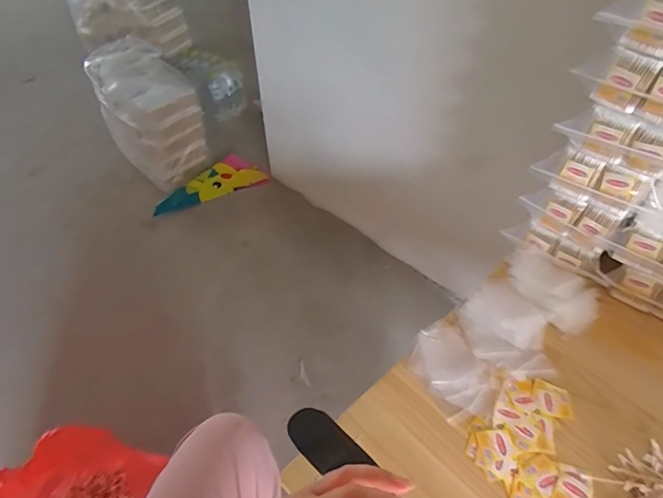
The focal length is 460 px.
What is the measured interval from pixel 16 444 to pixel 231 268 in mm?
774

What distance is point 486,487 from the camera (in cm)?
58.0

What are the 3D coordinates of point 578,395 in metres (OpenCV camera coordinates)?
(0.350, 0.208, 0.677)

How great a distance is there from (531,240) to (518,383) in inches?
10.25

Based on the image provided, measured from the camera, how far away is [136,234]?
5.353 feet

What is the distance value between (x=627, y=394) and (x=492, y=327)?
19.6cm

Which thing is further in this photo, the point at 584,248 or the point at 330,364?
the point at 330,364

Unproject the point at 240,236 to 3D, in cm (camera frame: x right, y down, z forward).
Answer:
(-32.8, -4.3, 163.2)

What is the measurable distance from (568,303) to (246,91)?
5.848 ft

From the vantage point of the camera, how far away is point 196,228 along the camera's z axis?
1630mm

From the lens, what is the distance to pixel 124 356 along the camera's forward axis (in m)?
1.262

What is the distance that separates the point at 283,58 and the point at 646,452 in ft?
4.383

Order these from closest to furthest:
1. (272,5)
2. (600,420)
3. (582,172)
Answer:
(600,420) < (582,172) < (272,5)

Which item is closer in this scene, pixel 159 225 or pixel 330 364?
pixel 330 364

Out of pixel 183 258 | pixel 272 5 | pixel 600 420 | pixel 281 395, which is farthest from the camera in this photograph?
pixel 183 258

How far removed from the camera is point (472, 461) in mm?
607

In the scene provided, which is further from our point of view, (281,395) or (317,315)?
(317,315)

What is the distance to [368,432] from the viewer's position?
64.3 cm

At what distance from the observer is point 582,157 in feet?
2.296

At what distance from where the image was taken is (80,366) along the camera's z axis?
1241 millimetres

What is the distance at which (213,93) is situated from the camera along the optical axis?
1.960m

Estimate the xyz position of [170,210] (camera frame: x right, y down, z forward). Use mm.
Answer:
(-595, -140, 1669)

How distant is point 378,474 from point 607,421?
0.494 meters
